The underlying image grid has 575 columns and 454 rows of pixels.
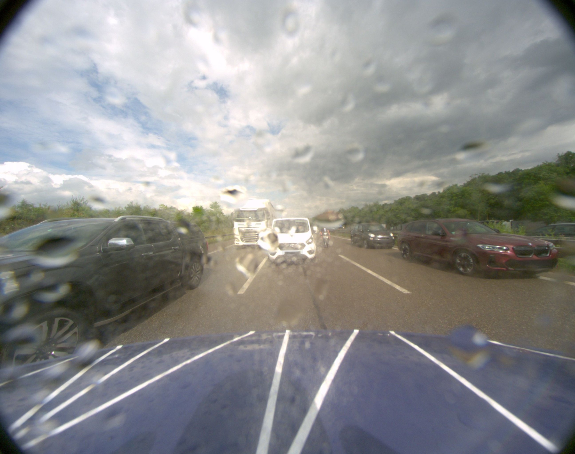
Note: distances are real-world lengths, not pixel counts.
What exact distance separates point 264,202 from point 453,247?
1211cm

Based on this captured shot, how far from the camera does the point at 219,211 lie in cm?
5440

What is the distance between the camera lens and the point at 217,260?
10.9 metres

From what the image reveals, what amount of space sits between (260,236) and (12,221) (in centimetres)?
1594

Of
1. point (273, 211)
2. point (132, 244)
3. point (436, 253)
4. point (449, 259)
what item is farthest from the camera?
point (273, 211)

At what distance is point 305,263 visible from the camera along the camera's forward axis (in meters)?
9.10

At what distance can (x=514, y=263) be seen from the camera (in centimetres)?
485

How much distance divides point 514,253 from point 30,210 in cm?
2480

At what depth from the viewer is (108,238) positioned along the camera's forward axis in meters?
3.07

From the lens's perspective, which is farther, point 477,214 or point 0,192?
point 477,214

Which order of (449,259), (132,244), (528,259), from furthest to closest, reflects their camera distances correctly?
(449,259) → (528,259) → (132,244)

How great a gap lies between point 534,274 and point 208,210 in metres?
48.6

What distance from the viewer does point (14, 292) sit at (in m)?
1.84

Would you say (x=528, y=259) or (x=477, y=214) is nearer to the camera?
(x=528, y=259)

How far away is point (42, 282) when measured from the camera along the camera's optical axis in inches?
83.2

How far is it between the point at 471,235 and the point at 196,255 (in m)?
8.73

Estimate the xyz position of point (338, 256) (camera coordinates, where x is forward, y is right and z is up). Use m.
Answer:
(10.75, 2.63, -1.47)

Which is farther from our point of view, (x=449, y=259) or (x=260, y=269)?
(x=260, y=269)

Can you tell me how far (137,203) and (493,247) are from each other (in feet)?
107

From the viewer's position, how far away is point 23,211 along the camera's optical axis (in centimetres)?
1408

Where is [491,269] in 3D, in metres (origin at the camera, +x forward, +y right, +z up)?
(4.95, 4.98, -0.97)

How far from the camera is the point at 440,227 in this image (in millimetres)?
6811

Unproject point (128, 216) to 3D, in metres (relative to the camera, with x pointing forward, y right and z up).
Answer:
(23.14, -18.31, 1.43)
